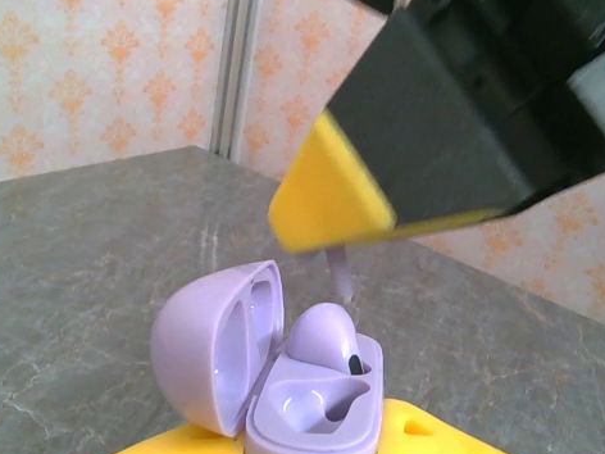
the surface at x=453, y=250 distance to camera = 72 cm.
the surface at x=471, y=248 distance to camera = 70 cm.
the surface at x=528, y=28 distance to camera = 12 cm.
